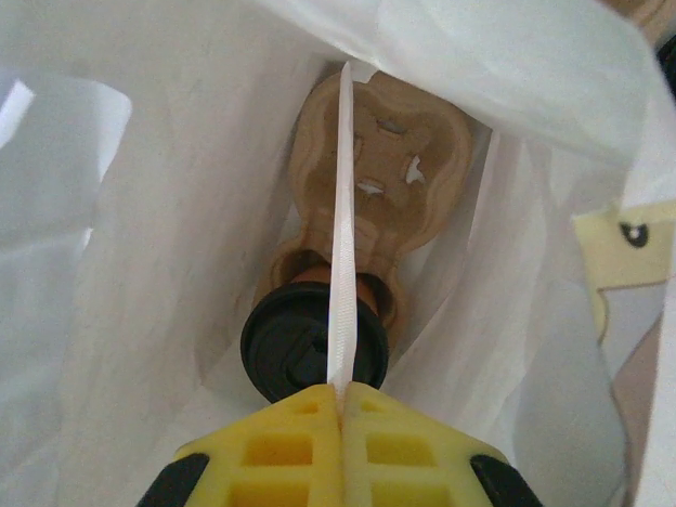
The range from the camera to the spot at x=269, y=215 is 293 millimeters.
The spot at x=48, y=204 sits 97 millimeters from the camera.
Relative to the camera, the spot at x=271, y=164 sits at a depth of 255 millimeters.
